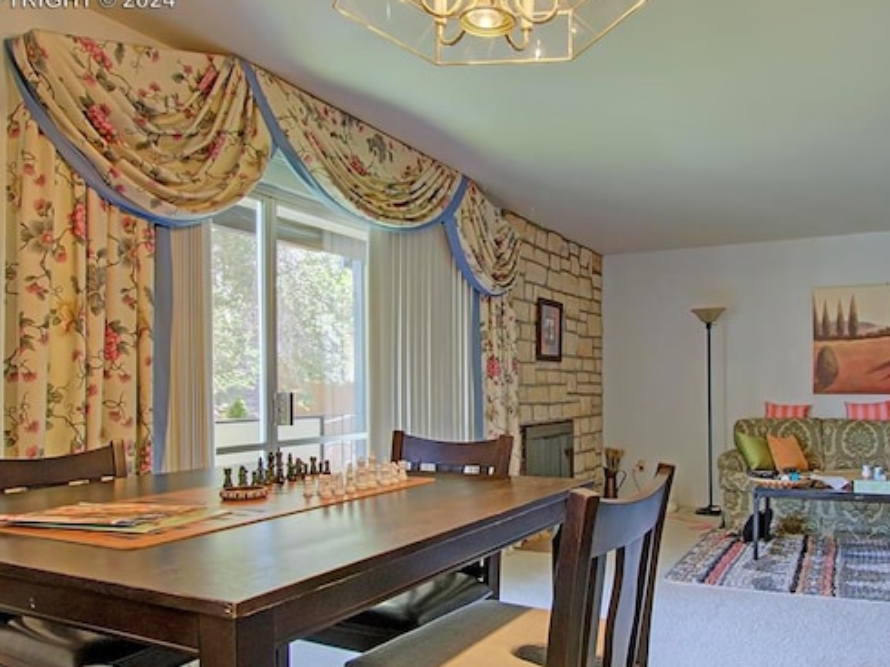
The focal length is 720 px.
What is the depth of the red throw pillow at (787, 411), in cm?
580.9
